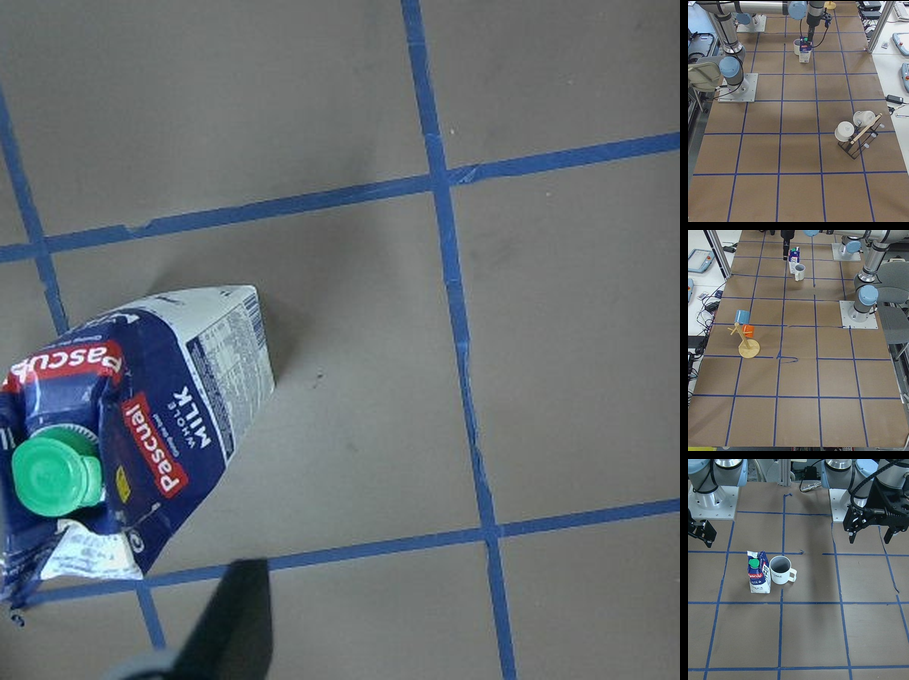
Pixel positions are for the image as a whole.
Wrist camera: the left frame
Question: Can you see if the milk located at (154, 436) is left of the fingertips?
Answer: Yes.

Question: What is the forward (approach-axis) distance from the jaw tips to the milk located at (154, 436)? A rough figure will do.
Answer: ~13 cm.

